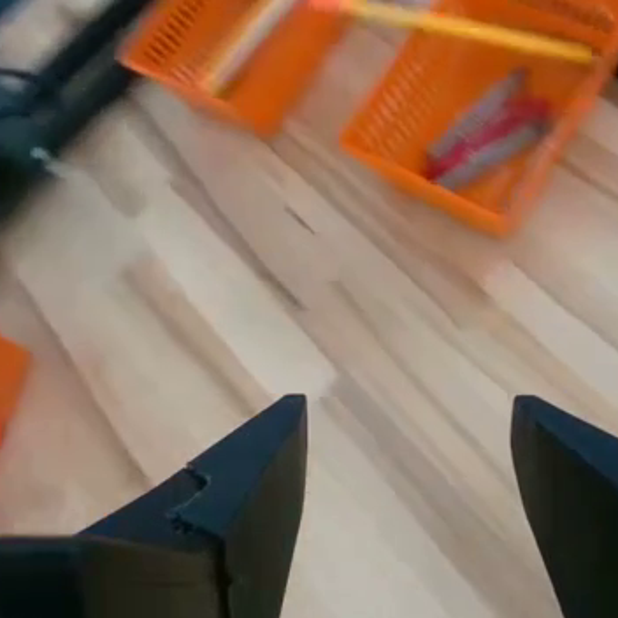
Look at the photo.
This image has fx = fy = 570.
gripper lateral delta to the long yellow pencil at x=571, y=50 (inches; use signs: + is left): -4.6
forward reach from the gripper tips to the long yellow pencil at x=571, y=50 (inches): 11.3
